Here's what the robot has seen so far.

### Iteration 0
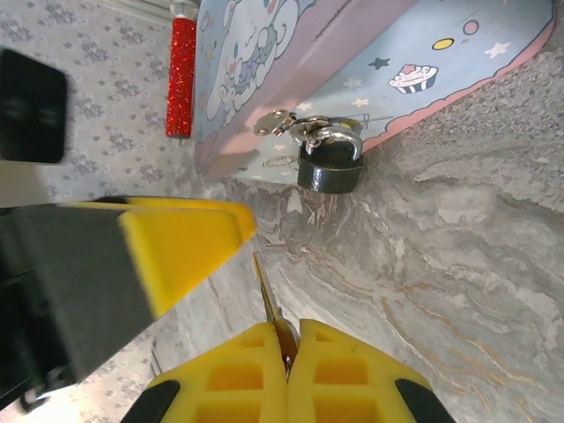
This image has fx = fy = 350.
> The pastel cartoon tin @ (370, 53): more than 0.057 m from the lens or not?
Yes.
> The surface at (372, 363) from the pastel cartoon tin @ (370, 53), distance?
0.090 m.
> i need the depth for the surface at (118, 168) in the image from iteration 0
0.718 m.
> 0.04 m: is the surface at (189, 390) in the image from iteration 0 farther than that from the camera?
Yes.

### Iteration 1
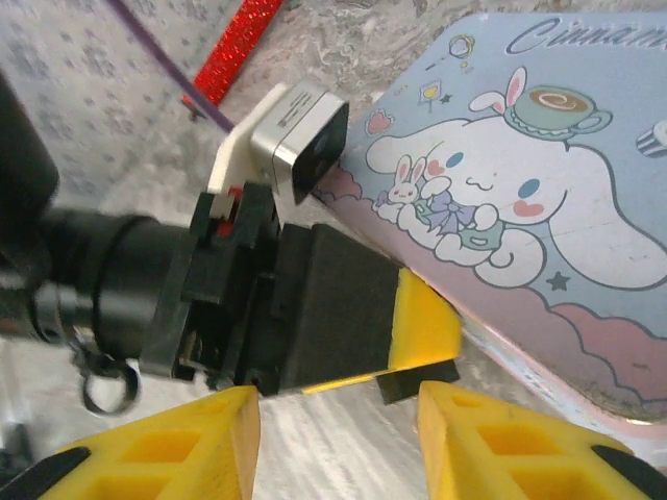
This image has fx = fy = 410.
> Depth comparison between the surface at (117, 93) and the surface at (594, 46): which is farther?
The surface at (117, 93).
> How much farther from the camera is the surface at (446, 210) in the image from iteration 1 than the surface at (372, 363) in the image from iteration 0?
0.080 m.
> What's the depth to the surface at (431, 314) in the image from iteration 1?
0.139 m.
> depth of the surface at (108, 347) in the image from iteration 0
0.107 m.
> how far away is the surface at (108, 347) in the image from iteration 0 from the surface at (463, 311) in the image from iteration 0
0.128 m.
